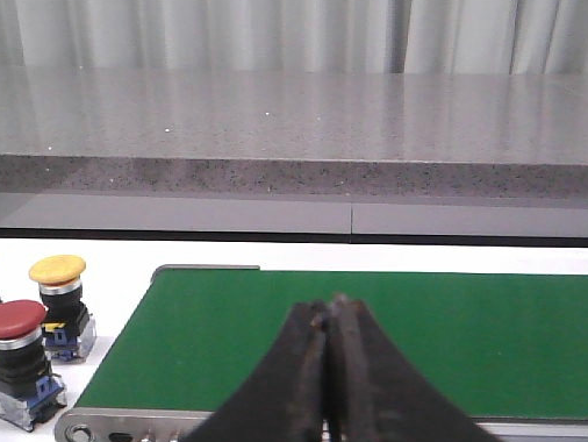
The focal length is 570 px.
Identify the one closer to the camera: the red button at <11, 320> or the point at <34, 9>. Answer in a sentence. The red button at <11, 320> sits closer.
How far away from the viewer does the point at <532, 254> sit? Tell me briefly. Somewhere near 59.4 cm.
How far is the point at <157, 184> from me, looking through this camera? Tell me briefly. Somewhere near 61.7 cm.
